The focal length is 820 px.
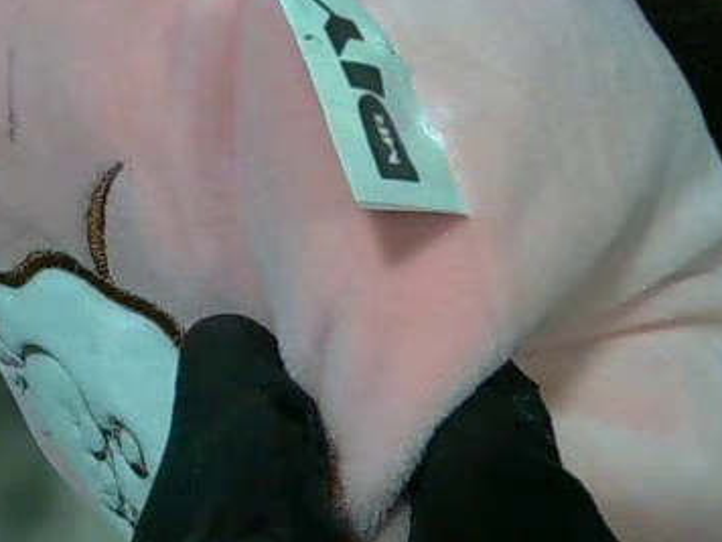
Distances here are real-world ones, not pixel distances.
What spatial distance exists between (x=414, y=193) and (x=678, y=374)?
0.06m

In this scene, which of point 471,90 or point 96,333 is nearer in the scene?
point 471,90

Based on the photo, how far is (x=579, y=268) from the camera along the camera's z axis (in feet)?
0.30

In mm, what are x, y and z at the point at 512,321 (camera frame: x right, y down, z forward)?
(14, 5, 78)

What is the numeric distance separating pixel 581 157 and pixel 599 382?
0.105ft

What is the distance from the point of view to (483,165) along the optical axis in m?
0.08

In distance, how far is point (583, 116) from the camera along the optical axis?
0.09m

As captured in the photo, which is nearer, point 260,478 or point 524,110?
point 260,478

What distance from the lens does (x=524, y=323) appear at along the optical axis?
0.08 m

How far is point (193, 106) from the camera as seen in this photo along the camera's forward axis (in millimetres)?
97

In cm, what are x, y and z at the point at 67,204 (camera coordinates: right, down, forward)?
(-4.4, -1.0, 12.0)

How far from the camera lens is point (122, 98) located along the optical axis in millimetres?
106

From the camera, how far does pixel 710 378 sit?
121 mm

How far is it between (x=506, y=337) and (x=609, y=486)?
37 millimetres

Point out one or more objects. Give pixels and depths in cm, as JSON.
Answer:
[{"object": "glossy white tag", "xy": [362, 88], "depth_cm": 8.2}]

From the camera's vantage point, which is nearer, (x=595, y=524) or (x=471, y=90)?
(x=595, y=524)

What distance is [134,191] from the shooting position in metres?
0.11

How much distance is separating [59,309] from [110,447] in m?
0.03
